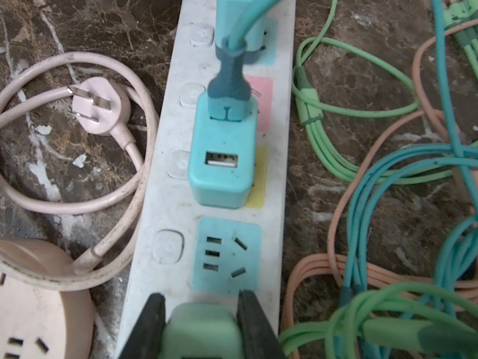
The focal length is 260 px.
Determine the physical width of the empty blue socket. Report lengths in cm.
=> 3.3 cm
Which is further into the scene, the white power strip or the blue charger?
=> the white power strip
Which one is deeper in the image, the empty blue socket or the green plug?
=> the empty blue socket
